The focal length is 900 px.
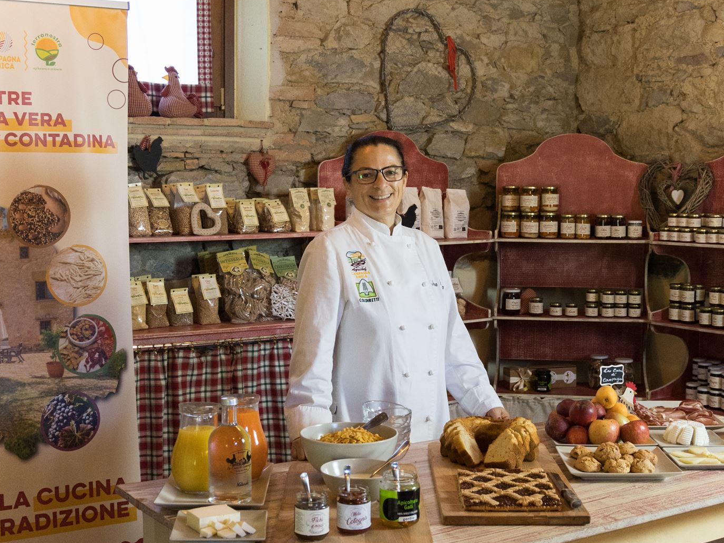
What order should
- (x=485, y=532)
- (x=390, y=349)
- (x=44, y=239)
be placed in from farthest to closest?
(x=44, y=239) > (x=390, y=349) > (x=485, y=532)

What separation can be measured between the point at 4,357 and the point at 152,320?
0.94 m

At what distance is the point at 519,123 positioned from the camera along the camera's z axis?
18.0 feet

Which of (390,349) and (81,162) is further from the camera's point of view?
(81,162)

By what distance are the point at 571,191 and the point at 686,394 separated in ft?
4.27

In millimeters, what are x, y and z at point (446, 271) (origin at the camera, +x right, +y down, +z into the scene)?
(261, 0, 2783)

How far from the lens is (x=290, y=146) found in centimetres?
478

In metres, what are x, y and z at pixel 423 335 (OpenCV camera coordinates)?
(0.19, 0.19, 2.73)

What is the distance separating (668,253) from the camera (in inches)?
195

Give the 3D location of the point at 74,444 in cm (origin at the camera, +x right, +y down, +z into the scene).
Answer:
(-107, 65, 337)

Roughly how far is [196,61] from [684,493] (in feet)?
11.7

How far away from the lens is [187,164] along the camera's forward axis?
4492 millimetres

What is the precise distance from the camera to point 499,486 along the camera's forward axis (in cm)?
198

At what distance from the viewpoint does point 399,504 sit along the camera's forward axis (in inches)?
69.0

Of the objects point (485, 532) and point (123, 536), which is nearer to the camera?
point (485, 532)

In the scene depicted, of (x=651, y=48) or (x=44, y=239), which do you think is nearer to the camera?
(x=44, y=239)

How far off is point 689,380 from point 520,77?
203 centimetres

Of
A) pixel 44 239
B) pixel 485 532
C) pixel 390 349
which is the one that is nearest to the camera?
pixel 485 532

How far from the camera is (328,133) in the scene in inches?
192

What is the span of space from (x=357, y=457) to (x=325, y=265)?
2.51ft

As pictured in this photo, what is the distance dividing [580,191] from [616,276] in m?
0.54

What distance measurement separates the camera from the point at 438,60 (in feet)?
17.1

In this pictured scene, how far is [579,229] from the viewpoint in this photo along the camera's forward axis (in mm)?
4956
